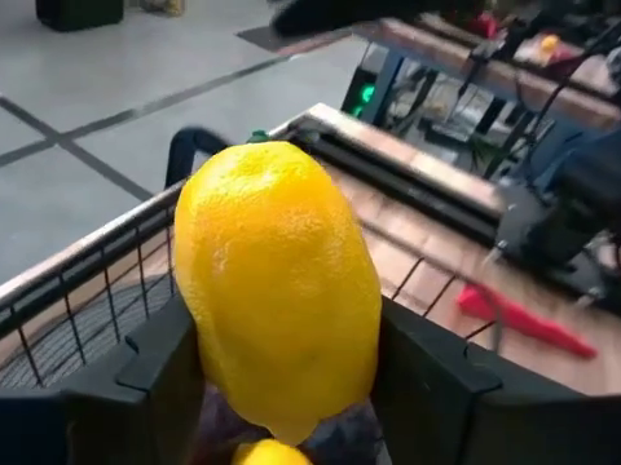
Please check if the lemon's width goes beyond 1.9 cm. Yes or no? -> Yes.
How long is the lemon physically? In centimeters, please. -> Roughly 6.1 cm.
